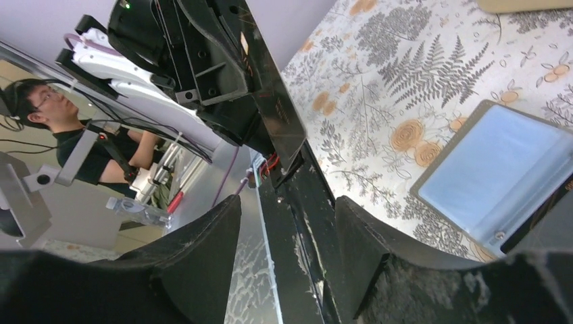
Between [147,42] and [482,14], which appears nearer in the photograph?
[147,42]

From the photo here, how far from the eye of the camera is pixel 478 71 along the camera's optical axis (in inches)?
11.35

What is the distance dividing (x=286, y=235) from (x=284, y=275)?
5.4 cm

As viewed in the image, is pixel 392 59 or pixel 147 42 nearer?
pixel 147 42

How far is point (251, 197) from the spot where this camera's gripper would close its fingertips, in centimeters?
40.2

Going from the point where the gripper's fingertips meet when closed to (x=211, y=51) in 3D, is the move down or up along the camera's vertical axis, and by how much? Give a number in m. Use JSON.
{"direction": "up", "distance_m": 0.107}

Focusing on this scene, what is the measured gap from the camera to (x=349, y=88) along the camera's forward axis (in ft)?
1.492

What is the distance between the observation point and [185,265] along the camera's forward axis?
71 millimetres

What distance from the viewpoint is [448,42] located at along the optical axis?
33.7 cm

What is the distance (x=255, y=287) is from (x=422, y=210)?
25.7 cm

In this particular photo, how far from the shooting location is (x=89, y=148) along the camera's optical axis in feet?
2.325

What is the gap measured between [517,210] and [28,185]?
0.834 m

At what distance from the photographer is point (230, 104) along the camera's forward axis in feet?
1.484

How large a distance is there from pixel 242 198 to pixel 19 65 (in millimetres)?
582

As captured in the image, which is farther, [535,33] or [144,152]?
[144,152]

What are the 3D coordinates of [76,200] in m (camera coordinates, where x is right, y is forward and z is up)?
(-1.532, 2.083, -0.250)

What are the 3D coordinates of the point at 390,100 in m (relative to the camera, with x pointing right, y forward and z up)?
(0.128, 0.371, 0.083)

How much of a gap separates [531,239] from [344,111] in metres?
0.291

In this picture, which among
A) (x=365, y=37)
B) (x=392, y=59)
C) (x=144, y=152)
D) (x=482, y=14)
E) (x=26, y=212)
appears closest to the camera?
(x=482, y=14)

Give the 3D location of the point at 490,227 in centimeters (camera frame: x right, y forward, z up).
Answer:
(14.6, 20.9, -4.5)

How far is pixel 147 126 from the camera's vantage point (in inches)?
30.30

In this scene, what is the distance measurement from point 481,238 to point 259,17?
66.1 centimetres

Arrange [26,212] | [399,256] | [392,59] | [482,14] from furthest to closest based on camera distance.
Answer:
[26,212] → [392,59] → [482,14] → [399,256]

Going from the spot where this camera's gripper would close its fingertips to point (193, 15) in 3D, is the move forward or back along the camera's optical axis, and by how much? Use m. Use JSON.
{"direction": "forward", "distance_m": 0.056}

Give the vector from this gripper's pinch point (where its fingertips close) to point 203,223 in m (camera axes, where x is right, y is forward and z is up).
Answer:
(-0.029, -0.049, -0.002)

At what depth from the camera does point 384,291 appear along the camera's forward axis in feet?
0.236

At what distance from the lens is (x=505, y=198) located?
0.684 ft
